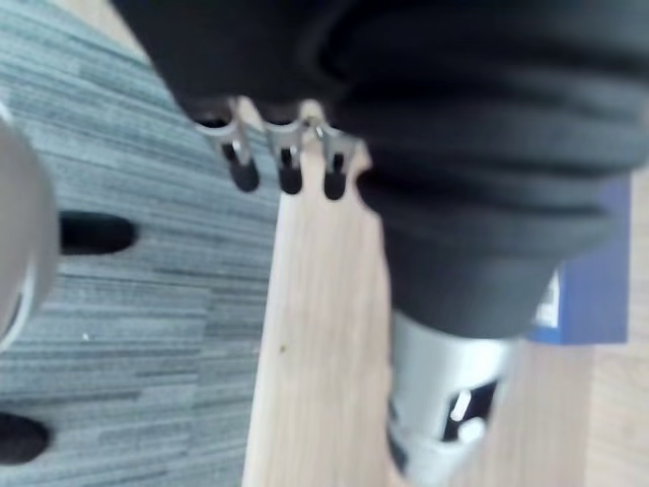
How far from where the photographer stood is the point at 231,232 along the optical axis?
1.999 ft

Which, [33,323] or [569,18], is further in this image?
[33,323]

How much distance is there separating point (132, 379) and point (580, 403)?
27.68 inches

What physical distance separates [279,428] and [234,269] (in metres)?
0.33

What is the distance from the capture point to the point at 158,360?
54.0 centimetres

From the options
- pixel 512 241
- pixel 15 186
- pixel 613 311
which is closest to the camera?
pixel 512 241

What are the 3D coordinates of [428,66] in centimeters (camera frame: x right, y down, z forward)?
(2.2, -4.2, 7.0)

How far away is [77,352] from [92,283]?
0.11 metres

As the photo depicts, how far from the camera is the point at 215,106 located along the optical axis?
119 millimetres

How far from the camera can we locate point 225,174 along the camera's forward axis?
23.70 inches

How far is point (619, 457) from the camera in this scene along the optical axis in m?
0.41

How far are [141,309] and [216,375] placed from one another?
0.19m

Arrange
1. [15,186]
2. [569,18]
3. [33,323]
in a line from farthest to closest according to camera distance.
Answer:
[33,323], [15,186], [569,18]

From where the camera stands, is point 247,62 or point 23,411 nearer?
point 247,62

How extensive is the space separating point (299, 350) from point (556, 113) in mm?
610

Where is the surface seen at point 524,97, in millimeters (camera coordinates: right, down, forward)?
(41, -32, 65)

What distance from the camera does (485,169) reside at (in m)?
0.07

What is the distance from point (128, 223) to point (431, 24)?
0.58 metres

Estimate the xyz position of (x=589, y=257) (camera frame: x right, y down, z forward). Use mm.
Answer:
(316, 8, 373)

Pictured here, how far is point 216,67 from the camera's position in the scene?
8.8 centimetres

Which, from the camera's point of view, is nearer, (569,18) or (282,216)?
(569,18)

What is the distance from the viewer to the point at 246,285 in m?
0.63

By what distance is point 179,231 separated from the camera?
558 mm
